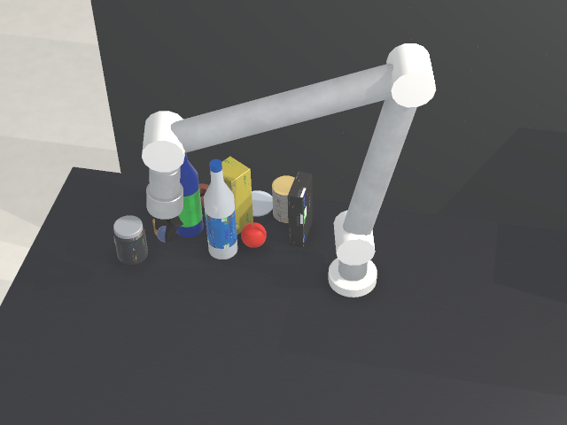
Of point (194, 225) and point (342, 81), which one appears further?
point (194, 225)

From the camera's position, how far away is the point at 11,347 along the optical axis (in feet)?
8.254

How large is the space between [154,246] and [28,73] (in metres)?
2.183

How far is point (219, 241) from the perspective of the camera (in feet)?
8.722

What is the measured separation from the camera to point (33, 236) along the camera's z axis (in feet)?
12.903

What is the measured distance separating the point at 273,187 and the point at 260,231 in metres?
0.126

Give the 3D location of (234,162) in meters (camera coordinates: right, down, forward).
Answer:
(-0.126, -0.128, 2.679)

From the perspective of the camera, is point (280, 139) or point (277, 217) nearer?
point (277, 217)

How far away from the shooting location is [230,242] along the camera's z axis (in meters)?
2.672

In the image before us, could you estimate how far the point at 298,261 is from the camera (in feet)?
8.846

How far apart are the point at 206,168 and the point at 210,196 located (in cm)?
77.9

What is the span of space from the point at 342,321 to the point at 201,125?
631 mm

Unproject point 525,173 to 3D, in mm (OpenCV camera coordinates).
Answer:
(713, -113, 3082)

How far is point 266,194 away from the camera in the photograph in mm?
2871

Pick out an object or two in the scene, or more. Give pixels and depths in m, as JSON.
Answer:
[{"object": "bottle", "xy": [220, 215], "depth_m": 2.593}]

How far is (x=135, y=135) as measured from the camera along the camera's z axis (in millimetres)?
3305

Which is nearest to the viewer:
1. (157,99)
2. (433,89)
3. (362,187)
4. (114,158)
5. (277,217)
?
(433,89)

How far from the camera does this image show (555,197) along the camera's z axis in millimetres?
3123
